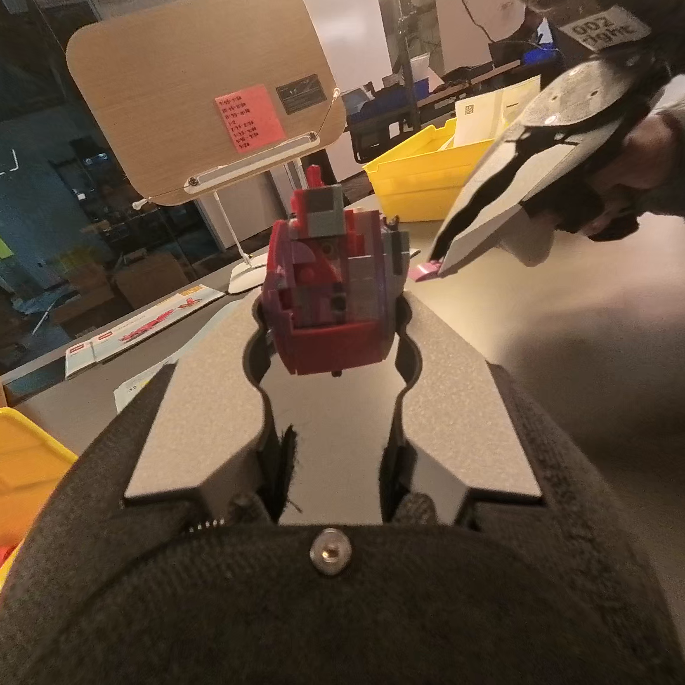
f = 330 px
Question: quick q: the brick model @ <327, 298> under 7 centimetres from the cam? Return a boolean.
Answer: false

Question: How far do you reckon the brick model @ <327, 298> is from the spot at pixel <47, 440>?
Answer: roughly 18 centimetres

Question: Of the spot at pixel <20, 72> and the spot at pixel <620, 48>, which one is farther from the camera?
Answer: the spot at pixel <20, 72>

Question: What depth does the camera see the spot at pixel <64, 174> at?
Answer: roughly 402 centimetres

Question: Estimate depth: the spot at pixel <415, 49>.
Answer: roughly 471 centimetres

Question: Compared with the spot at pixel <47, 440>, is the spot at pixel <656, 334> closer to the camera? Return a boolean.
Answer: false

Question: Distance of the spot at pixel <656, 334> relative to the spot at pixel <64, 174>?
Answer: roughly 574 centimetres

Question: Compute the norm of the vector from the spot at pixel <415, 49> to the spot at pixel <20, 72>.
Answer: roughly 500 centimetres

